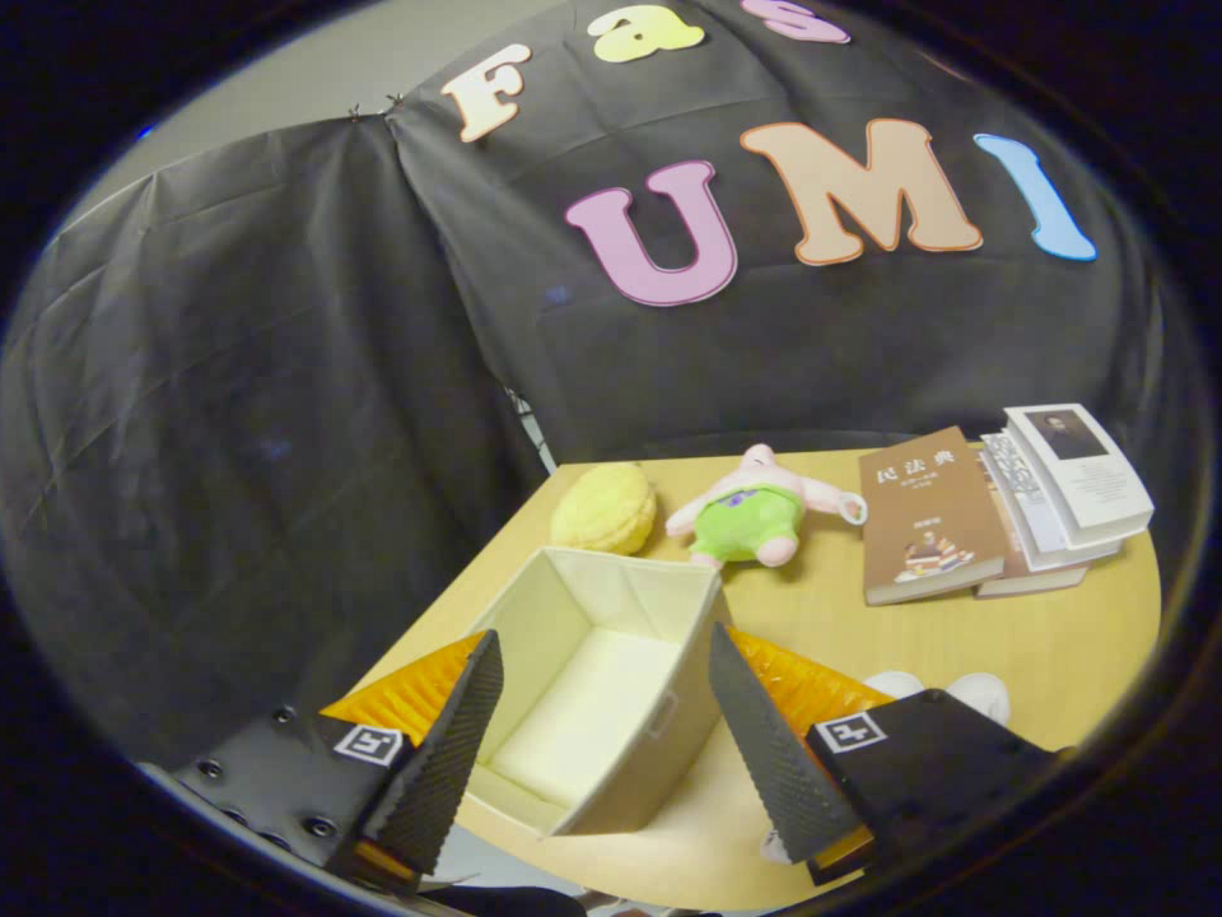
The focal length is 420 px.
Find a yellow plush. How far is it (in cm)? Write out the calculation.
Location: (605, 511)
Endpoints: (560, 500), (658, 513)
Apparent size = √((658 - 560)² + (513 - 500)²) = 99 px
Physical size ≈ 14.9 cm
Depth = focal length · physical size / apparent size = 420 · 14.9 / 99 = 63.2 cm
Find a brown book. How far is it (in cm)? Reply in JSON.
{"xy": [928, 515], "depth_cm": 37.1}
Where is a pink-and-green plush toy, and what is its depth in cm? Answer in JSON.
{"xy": [756, 515], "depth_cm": 44.1}
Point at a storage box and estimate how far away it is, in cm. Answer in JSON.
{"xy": [598, 687], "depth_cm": 40.2}
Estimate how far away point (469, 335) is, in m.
0.911
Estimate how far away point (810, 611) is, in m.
0.401
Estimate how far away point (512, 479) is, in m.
1.036
